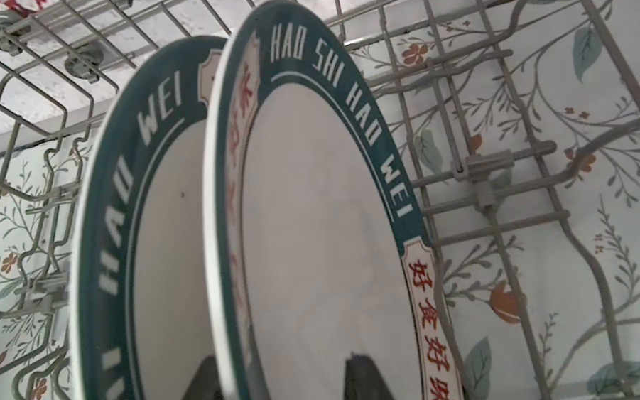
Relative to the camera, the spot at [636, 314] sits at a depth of 22 centimetres.
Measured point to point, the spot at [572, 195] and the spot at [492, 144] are 4 centimetres apart.
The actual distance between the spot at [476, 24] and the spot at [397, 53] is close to 5 centimetres.
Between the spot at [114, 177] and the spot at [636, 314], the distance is 21 centimetres.
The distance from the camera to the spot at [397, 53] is 29 centimetres.
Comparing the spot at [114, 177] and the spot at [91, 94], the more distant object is the spot at [91, 94].
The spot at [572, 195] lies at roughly 24 centimetres from the camera.
